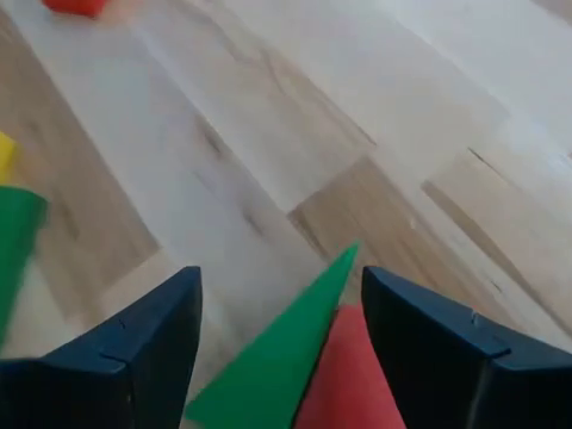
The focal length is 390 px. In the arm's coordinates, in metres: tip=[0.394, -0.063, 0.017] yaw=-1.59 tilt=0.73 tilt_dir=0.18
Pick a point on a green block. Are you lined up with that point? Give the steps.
Green block: at (273, 352)
Spot straight below the gripper: (294, 295)
Error right in the image ≈ -0.005 m
Error up in the image ≈ -0.019 m
Image right, in the arm's axes = (cos(yaw), sin(yaw)) = (cos(-1.59), sin(-1.59)) = (-0.019, -1.000)
Image up, in the arm's axes = (-sin(yaw), cos(yaw)) = (1.000, -0.019)
Move = error right · image right + error up · image up = -0.005 · (-0.019, -1.000) + (-0.019) · (1.000, -0.019) = (-0.019, 0.005) m
Goal = tip + move = (0.394, -0.063) + (-0.019, 0.005) = (0.375, -0.058) m
Distance to move = √((-0.019)² + 0.005²) = 0.01965 m
Lined up (within 0.02 m)? 0.01965 < 0.02, so yes
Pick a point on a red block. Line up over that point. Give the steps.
Red block: at (350, 370)
Spot straight below the gripper: (294, 295)
Error right in the image ≈ 0.016 m
Error up in the image ≈ -0.025 m
Image right, in the arm's axes = (cos(yaw), sin(yaw)) = (cos(-1.59), sin(-1.59)) = (-0.019, -1.000)
Image up, in the arm's axes = (-sin(yaw), cos(yaw)) = (1.000, -0.019)
Move = error right · image right + error up · image up = 0.016 · (-0.019, -1.000) + (-0.025) · (1.000, -0.019) = (-0.025, -0.016) m
Goal = tip + move = (0.394, -0.063) + (-0.025, -0.016) = (0.369, -0.079) m
Distance to move = √((-0.025)² + (-0.016)²) = 0.030 m
Lined up already (within 0.02 m)? 0.030 ≥ 0.02, so no
